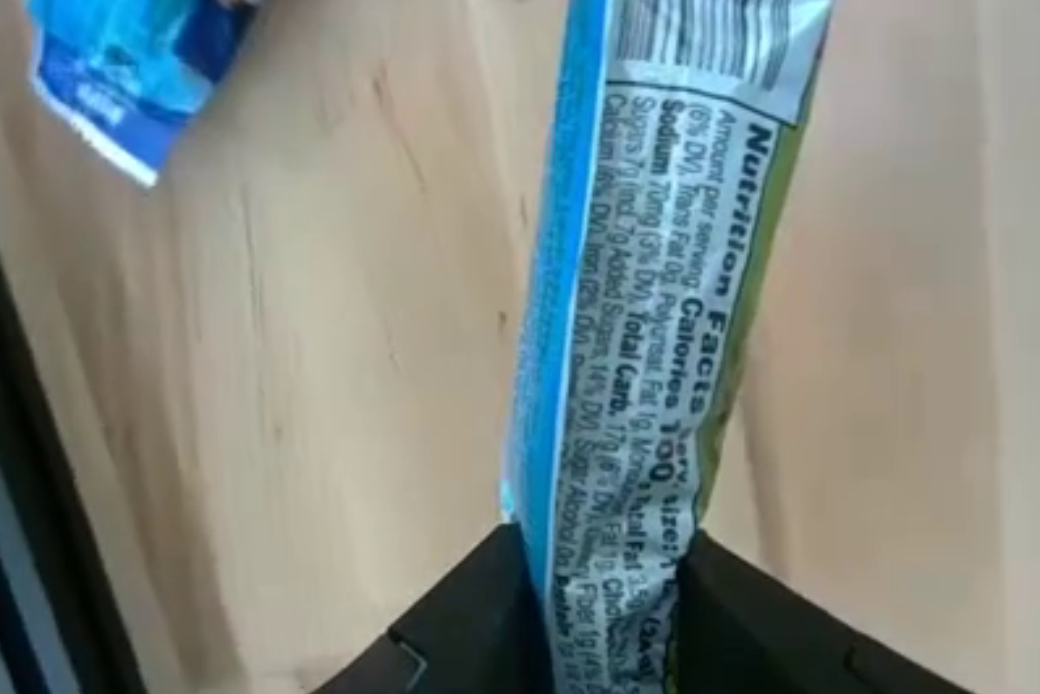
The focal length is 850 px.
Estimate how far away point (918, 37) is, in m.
0.15
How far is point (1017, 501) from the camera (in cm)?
16.9
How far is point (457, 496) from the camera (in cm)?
17.1
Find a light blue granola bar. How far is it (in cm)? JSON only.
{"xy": [658, 328], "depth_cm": 8.6}
